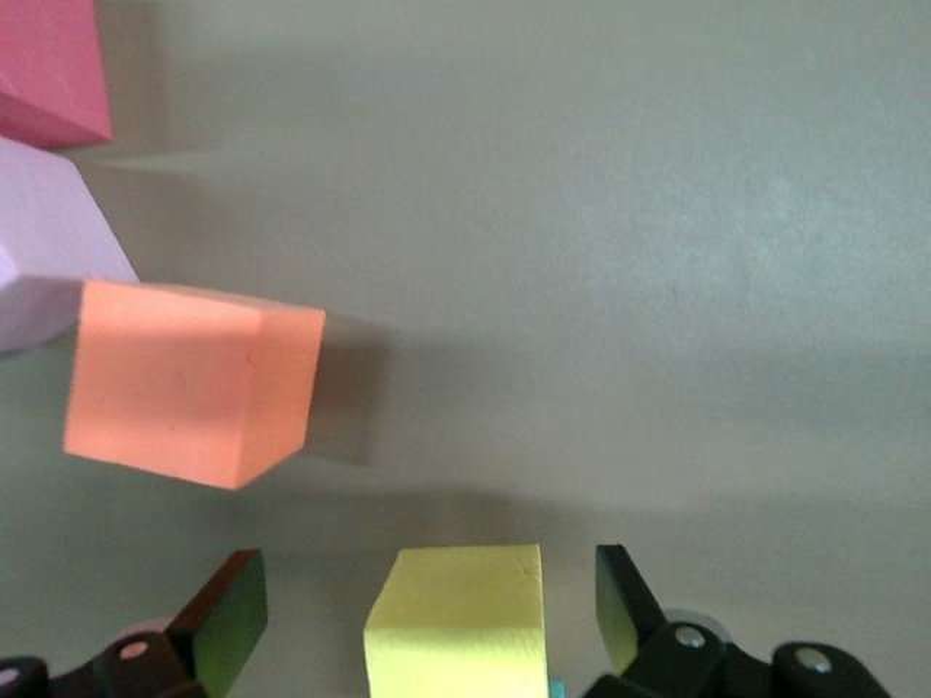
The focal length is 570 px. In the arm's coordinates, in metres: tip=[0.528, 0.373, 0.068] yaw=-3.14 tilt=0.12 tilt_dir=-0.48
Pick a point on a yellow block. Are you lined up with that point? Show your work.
Yellow block: at (458, 618)
Where the gripper would land: (459, 482)
Gap right in the image: about 0.007 m
Gap up in the image: about -0.025 m
Image right, in the arm's axes = (cos(yaw), sin(yaw)) = (cos(-3.14), sin(-3.14)) = (-1.000, -0.002)
Image up, in the arm's axes = (-sin(yaw), cos(yaw)) = (0.002, -1.000)
Move = gap right * image right + gap up * image up = 0.007 * (-1.000, -0.002) + (-0.025) * (0.002, -1.000) = (-0.007, 0.025) m
Target = tip + move = (0.528, 0.373) + (-0.007, 0.025) = (0.521, 0.398) m
Length of the move = sqrt((-0.007)^2 + 0.025^2) = 0.026 m
Lined up (within 0.02 m)? 0.026 >= 0.02, so no
